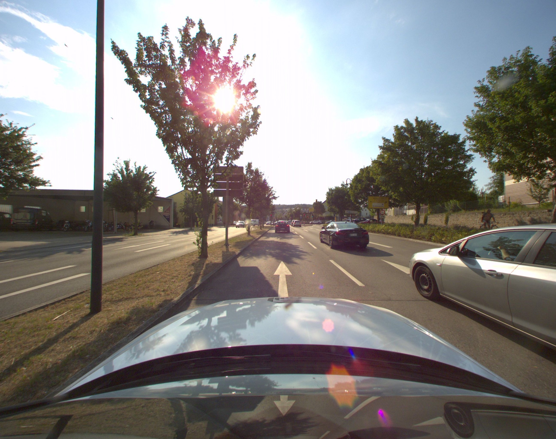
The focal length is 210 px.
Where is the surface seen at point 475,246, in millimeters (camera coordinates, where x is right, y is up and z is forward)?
(2802, -410, 3016)

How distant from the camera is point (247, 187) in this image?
1792 centimetres

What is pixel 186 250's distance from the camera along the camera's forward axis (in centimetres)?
1083

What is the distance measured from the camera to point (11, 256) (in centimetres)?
962

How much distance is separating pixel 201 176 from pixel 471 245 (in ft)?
23.9

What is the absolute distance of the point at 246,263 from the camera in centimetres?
715

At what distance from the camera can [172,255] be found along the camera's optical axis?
9.07m

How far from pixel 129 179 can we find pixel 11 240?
8942 mm

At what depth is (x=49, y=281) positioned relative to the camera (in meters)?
5.30

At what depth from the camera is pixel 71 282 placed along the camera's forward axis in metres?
5.18

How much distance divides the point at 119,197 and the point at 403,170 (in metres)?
24.7

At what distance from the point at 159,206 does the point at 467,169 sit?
41.1 metres

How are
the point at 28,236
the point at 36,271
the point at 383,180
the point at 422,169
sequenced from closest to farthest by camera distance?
the point at 36,271
the point at 422,169
the point at 383,180
the point at 28,236

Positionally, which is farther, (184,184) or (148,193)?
(148,193)

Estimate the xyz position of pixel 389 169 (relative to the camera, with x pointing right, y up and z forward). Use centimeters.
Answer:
(866, 391, 1673)

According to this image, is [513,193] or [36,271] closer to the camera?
[36,271]

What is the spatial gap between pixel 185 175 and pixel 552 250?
811 cm

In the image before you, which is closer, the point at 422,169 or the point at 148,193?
the point at 422,169

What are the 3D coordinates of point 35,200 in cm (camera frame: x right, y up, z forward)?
(-3838, 266, 3234)

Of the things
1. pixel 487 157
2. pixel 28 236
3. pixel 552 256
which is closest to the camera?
pixel 552 256

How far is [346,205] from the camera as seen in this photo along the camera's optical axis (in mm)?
35322

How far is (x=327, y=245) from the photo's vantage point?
1180 cm

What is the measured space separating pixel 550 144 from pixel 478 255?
239 inches
